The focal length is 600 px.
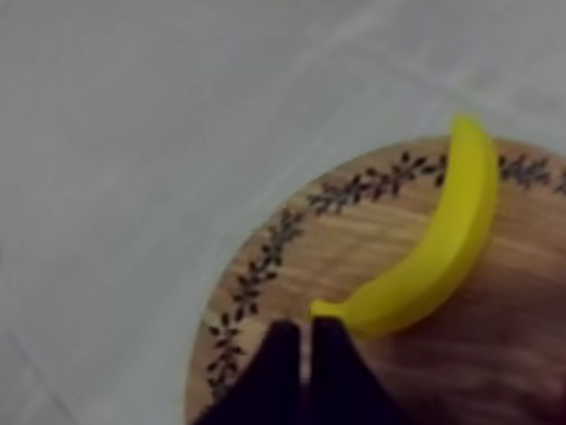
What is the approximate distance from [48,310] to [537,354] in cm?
36.1

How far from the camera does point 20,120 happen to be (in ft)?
1.846

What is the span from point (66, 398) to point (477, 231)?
312 mm

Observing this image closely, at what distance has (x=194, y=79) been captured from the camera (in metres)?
0.481

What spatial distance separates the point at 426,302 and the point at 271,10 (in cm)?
28.9

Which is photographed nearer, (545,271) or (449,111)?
(545,271)

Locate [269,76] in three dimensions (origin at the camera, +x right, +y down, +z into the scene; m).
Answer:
(-0.011, -0.104, 0.450)

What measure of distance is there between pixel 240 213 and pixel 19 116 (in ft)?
1.000

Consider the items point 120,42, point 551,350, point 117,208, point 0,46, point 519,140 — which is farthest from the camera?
point 0,46

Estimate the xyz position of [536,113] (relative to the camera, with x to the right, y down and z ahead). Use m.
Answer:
(0.154, -0.062, 0.340)

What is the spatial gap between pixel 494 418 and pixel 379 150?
17.8 cm

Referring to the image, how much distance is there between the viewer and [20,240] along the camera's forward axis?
1.624 ft

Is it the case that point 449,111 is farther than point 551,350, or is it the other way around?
point 449,111

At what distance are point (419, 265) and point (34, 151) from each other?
0.392 metres

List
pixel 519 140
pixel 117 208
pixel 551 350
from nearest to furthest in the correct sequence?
pixel 551 350
pixel 519 140
pixel 117 208

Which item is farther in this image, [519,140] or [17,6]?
[17,6]

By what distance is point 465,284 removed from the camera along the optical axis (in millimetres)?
319

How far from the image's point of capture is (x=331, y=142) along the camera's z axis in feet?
1.325

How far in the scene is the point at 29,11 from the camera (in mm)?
651

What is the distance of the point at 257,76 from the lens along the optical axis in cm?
45.5

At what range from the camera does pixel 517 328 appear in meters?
0.297

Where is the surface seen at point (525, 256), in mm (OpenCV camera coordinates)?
(132, 24, 308)

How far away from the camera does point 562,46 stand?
0.350 meters
